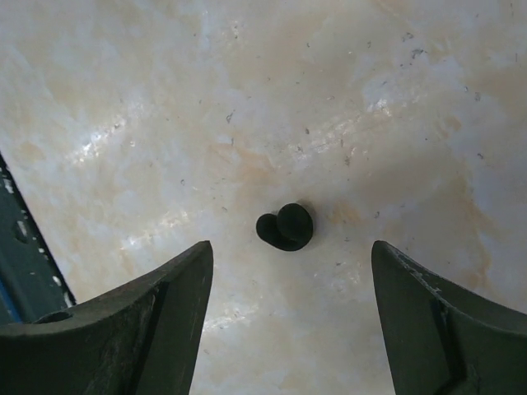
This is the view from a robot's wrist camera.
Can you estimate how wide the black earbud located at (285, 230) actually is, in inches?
1.0 inches.
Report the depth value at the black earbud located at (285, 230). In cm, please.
16.1 centimeters.
